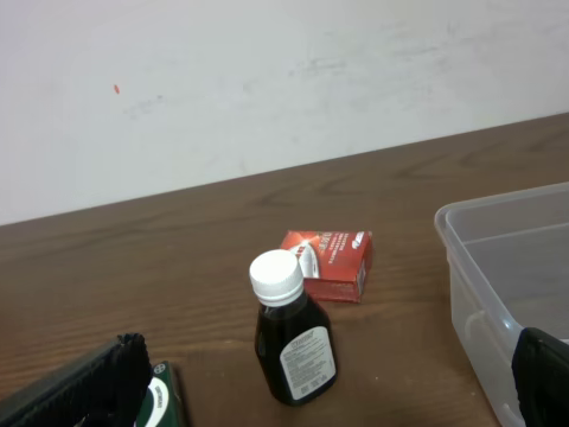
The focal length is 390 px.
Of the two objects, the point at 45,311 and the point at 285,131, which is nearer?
the point at 45,311

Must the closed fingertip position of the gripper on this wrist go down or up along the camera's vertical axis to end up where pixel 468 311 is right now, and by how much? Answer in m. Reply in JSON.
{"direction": "down", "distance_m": 0.028}

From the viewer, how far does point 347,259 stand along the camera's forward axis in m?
0.339

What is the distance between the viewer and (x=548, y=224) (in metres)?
0.252

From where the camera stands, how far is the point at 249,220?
0.503 meters

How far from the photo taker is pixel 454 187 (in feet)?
1.519

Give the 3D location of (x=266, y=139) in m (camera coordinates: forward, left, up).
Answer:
(0.588, 0.026, 0.112)

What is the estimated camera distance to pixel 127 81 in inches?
21.34

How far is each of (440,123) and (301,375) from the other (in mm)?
475

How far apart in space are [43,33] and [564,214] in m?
0.606

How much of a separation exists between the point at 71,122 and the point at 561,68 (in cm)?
72.4

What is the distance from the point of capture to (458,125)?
0.583 meters

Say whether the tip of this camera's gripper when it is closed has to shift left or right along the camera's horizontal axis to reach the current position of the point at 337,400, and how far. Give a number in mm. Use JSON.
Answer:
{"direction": "right", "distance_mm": 28}

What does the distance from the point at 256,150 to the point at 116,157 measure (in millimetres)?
207

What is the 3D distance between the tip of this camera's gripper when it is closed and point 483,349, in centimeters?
18.3

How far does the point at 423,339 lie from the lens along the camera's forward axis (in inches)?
11.26

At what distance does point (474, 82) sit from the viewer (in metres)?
0.551

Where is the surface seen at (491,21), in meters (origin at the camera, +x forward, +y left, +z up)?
(0.511, -0.290, 0.269)

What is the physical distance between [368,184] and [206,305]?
26.6 centimetres

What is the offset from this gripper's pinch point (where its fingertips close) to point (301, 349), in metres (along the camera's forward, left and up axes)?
(0.146, -0.003, -0.051)

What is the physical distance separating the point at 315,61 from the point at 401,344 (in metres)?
0.400

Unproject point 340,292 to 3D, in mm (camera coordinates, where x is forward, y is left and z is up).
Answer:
(331, -49, -68)

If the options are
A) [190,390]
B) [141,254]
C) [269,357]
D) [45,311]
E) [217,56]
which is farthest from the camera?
[217,56]

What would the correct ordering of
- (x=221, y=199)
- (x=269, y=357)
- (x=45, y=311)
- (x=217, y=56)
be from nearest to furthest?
(x=269, y=357)
(x=45, y=311)
(x=217, y=56)
(x=221, y=199)

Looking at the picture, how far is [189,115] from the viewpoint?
56.7cm

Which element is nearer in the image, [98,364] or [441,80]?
[98,364]
